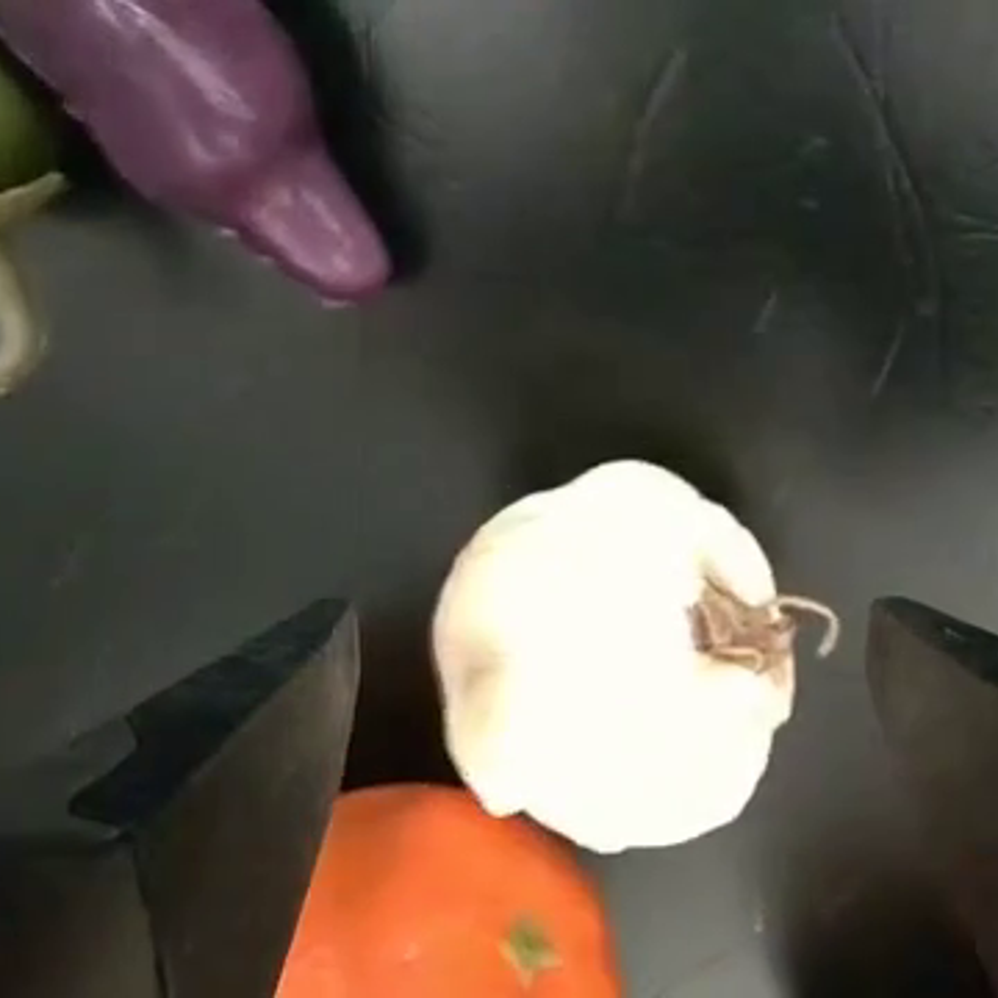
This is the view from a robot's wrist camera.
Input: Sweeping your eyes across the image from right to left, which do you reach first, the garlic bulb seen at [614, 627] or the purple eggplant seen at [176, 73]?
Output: the garlic bulb
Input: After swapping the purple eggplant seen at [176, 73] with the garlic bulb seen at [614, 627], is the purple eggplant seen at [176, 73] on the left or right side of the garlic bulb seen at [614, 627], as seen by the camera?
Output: right
